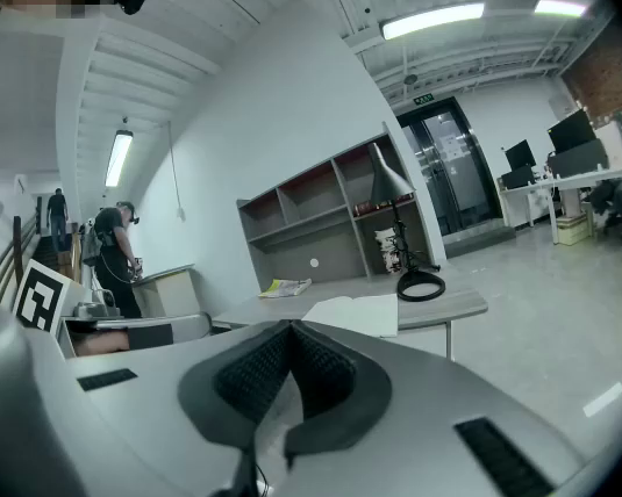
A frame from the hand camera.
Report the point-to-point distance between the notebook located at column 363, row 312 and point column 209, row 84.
215.7 cm
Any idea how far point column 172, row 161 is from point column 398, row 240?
228.0 cm
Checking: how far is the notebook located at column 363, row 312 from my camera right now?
48.6 cm
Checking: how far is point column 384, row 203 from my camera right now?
62.4 cm
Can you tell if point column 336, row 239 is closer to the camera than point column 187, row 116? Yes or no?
yes
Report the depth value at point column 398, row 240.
69.9 cm
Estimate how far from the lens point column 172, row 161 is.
149.2 cm
